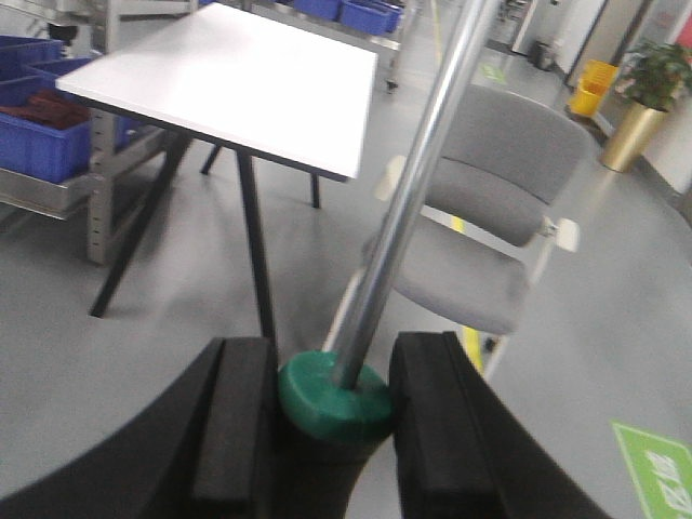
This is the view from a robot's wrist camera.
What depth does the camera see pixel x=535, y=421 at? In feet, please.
5.7
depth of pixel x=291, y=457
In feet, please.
0.3
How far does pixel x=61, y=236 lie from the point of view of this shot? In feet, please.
6.1
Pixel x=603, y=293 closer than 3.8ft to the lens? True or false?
False
